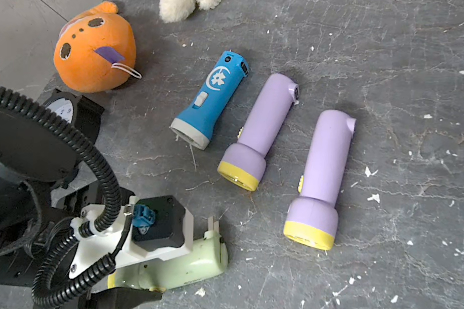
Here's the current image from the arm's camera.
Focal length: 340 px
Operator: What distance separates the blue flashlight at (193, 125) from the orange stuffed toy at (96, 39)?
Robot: 194 mm
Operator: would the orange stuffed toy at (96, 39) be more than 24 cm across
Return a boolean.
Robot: false
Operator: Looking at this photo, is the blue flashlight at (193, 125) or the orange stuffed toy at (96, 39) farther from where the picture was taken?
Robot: the orange stuffed toy
